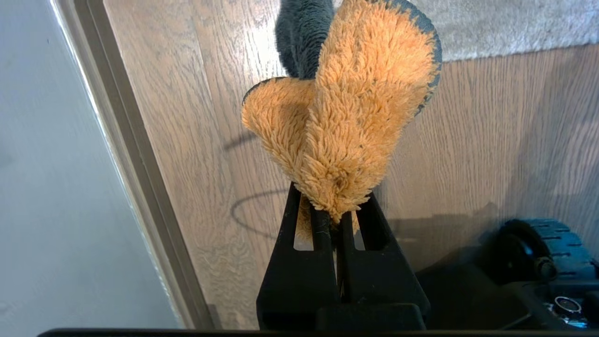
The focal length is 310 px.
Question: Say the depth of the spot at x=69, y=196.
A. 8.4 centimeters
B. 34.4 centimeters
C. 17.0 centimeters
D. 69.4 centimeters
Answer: B

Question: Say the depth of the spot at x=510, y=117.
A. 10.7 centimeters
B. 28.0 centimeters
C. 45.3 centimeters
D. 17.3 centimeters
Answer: C

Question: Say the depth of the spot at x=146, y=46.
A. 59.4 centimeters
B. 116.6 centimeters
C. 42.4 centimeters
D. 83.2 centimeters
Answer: C

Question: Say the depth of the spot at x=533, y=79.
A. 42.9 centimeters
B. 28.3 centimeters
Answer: A

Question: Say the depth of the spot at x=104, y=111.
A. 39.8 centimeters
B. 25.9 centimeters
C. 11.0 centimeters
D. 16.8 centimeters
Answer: A

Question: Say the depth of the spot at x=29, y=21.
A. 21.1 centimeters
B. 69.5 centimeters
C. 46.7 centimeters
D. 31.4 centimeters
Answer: D

